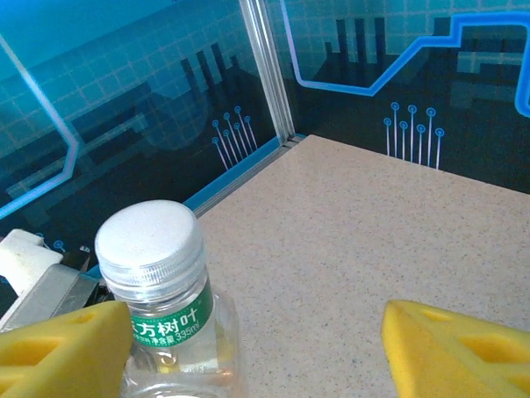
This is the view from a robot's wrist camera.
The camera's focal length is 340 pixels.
With y measured upward from the image's bottom edge, is the y of the bottle near (185, 353) less than the y of the white cap near (148, 244)?
yes
With the least rotation, the arm should get the bottle near (185, 353) off the edge of the image. Should the camera yaw right or left?
right
After the wrist spins the camera 180 degrees about its viewing axis, where does the white cap near (148, 244) appear, left or right?
right
A scan reads the image's pixels row by row starting from the top. Which does it reach first, the white cap near (148, 244) or the bottle near (185, 353)?
the white cap
Within the frame, could more equal-width items be lined up side by side to the right of the bottle near (185, 353) than to its left?
yes
